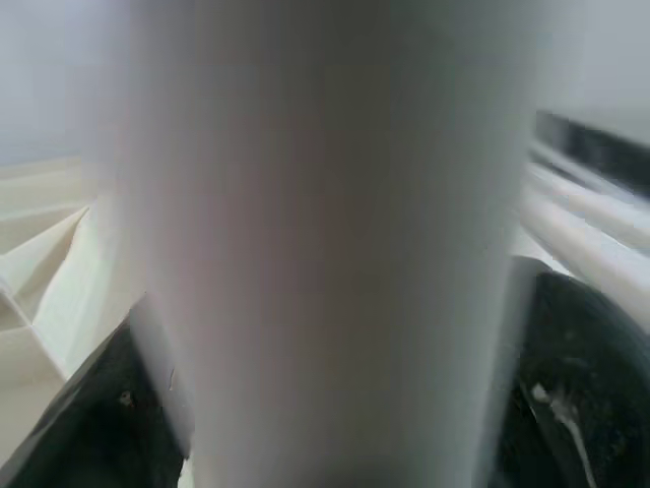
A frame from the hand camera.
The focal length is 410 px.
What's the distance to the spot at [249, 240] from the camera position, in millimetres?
Approximately 102 millimetres.
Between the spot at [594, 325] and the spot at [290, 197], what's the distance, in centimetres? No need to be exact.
Approximately 7 centimetres.
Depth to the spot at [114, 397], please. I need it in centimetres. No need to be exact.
Approximately 6 centimetres.
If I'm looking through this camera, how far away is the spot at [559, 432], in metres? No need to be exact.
Approximately 0.07 metres.
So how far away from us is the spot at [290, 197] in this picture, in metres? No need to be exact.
Approximately 0.10 metres.
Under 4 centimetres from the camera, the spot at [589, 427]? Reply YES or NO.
NO.
